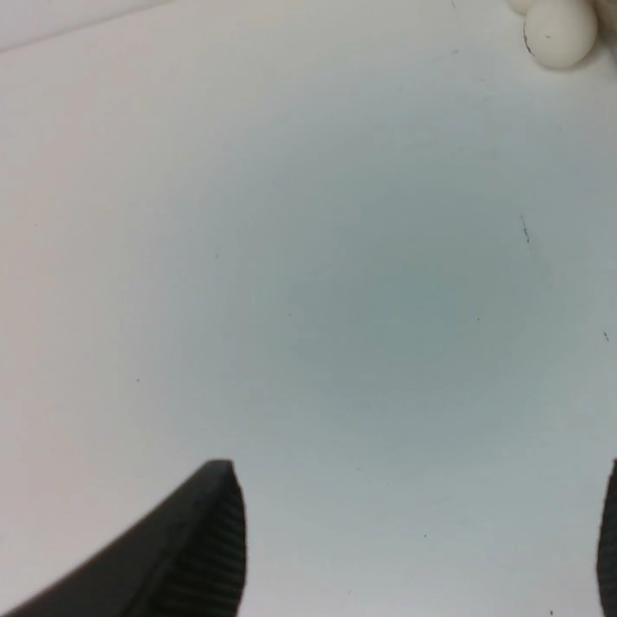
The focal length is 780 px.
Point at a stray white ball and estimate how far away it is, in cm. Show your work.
Pixel: (571, 40)
Opposite edges: (524, 34), (596, 34)
Size in the image = 596 - 524 = 72 px
Real size ≈ 3.8 cm
Depth = focal length · real size / size in the image = 780 · 3.8 / 72 = 41.2 cm
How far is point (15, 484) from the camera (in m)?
0.371
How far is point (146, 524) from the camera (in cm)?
9.5
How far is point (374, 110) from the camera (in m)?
0.449
